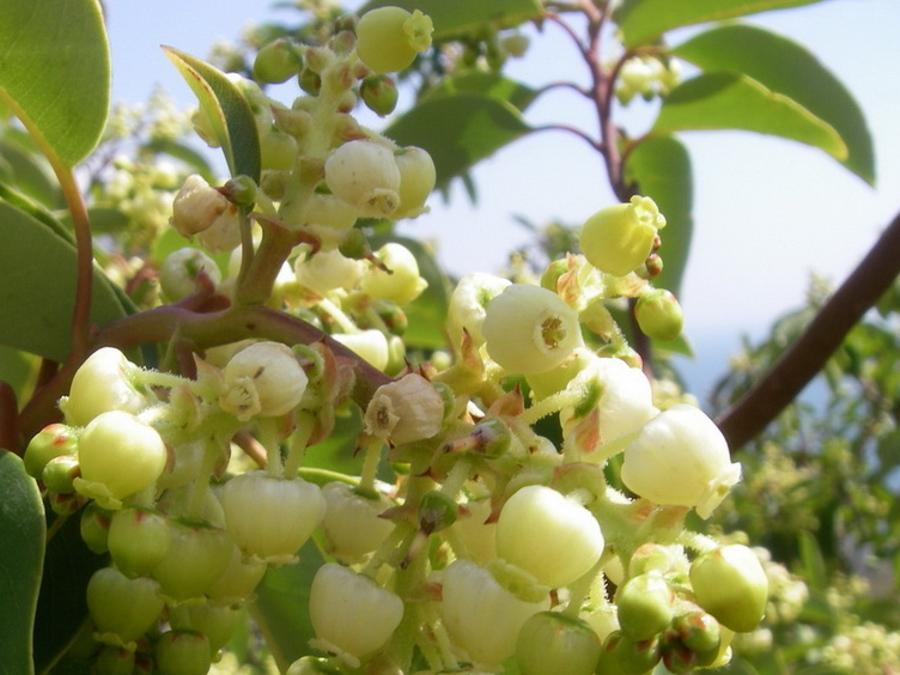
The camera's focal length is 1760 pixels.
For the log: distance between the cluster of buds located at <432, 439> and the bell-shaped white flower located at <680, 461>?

1.8 cm

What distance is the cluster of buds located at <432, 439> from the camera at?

12.8 cm

